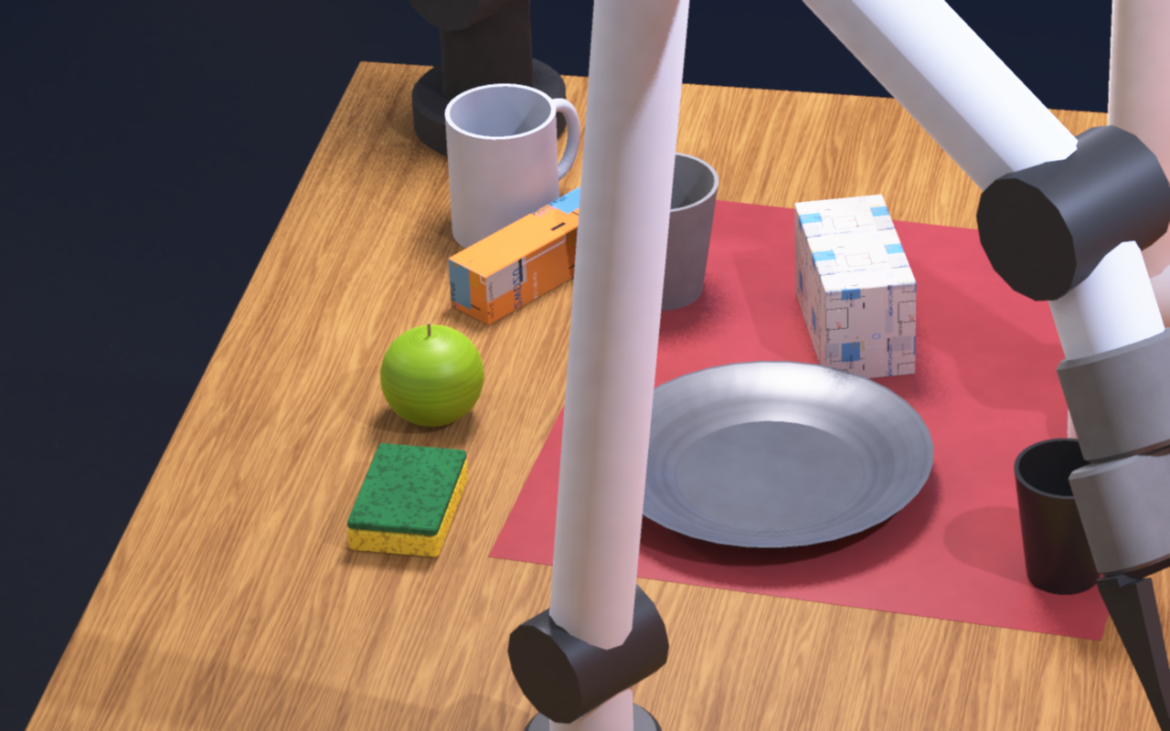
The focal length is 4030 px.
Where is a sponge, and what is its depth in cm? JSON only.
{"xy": [408, 500], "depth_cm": 274.4}
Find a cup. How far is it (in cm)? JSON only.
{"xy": [1053, 518], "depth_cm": 262.8}
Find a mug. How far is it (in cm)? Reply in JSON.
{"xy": [504, 156], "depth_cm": 300.0}
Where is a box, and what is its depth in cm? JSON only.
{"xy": [856, 286], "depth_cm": 285.1}
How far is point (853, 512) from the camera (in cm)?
274.2
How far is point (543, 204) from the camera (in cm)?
303.8
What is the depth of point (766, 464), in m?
2.800
